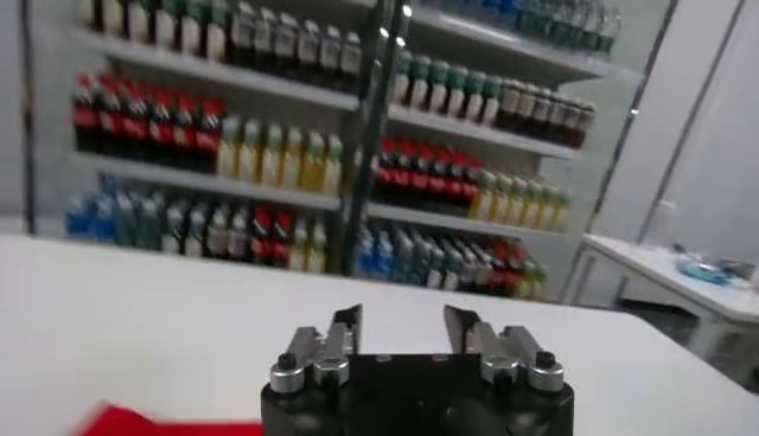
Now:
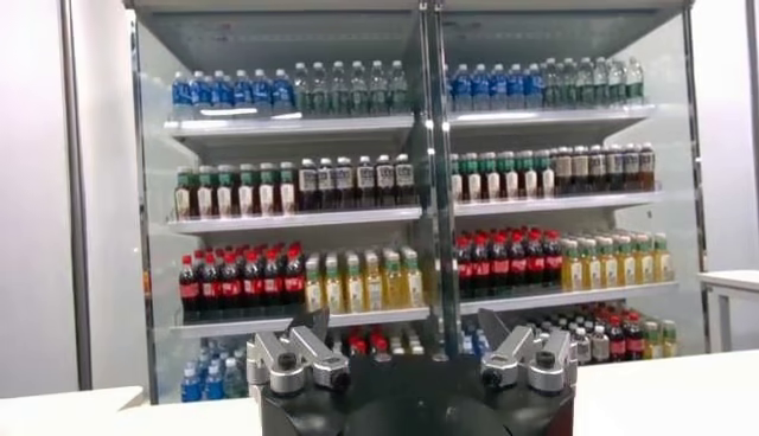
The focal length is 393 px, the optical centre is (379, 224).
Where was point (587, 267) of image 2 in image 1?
[496, 202]
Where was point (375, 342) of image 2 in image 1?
[280, 218]
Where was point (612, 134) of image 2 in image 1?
[567, 82]
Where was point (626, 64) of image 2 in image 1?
[609, 13]
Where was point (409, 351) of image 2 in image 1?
[312, 235]
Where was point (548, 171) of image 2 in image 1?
[494, 100]
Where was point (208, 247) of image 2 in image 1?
[115, 72]
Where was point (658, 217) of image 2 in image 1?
[574, 175]
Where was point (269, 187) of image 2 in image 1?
[195, 24]
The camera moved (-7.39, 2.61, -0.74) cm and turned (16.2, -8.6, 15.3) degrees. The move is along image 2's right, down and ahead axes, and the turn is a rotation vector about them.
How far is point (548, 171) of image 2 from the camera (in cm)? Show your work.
Same point in image 1: (494, 100)
Lens distortion: small
With the camera's turn undone = (494, 100) rotated by (-16.2, 8.6, -15.3) degrees = (529, 178)
Parallax in x = 529 - 548 = -19 px
Pixels from centre = 529 - 379 = 150 px
Depth = (focal length · move right - pixels from centre · move ahead) / parallax = (393 · (-7.39) - 150 · (-0.74)) / (-19) = (-2904.27 - (-111)) / (-19) = -2793.27 / (-19) = 147.0 cm
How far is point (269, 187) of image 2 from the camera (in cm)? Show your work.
Same point in image 1: (195, 24)
Lens distortion: small
With the camera's turn undone = (195, 24) rotated by (-16.2, 8.6, -15.3) degrees = (247, 195)
Parallax in x = 247 - 269 = -22 px
Pixels from centre = 247 - 379 = -132 px
Depth = (focal length · move right - pixels from centre · move ahead) / parallax = (393 · (-7.39) - (-132) · (-0.74)) / (-22) = (-2904.27 - 97.68) / (-22) = -3001.95 / (-22) = 136.5 cm
